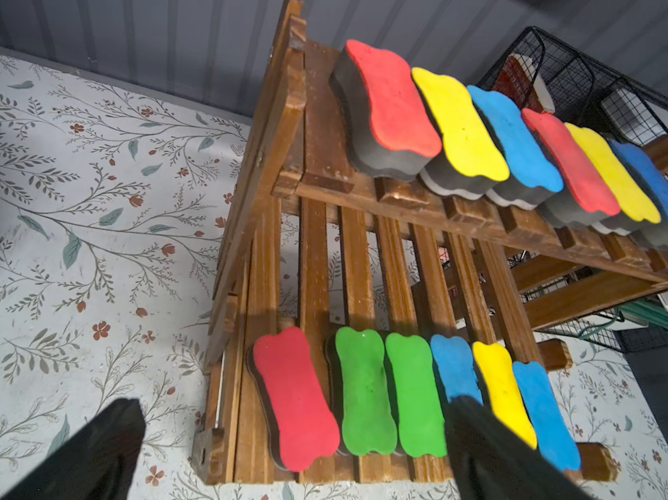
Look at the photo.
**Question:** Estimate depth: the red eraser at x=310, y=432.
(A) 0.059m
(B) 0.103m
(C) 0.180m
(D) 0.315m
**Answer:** C

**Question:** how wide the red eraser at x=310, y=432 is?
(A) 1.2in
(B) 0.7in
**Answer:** A

